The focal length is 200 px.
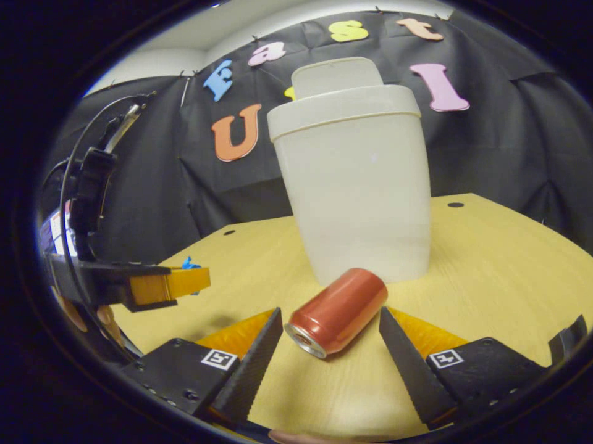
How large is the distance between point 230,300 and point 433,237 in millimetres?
413

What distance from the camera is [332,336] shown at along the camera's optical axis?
5.44 inches

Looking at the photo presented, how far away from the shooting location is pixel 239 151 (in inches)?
33.78

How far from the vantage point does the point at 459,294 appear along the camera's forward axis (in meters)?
0.167

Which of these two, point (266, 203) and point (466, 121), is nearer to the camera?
point (466, 121)

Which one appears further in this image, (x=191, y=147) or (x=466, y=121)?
(x=191, y=147)

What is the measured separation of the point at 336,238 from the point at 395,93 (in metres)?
0.224

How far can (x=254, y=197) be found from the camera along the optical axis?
2.916 feet

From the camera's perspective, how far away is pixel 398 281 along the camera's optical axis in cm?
24.8

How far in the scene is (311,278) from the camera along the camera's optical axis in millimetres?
327

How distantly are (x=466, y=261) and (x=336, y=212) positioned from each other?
0.229 metres

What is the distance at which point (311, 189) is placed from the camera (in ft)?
0.781

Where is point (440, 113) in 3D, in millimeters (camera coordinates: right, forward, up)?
(484, 462, 457)

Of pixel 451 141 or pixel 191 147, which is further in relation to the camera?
pixel 191 147

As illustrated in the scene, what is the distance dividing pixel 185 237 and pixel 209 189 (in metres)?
0.328

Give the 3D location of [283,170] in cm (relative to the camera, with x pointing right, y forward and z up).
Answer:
(-1.9, 25.0, 7.6)

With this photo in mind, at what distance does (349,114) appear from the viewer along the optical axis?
0.186 metres

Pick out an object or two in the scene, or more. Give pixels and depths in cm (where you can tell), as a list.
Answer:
- blue paper [187,265]
- white bin [361,185]: 21.6 cm
- red pop can [336,301]: 16.7 cm
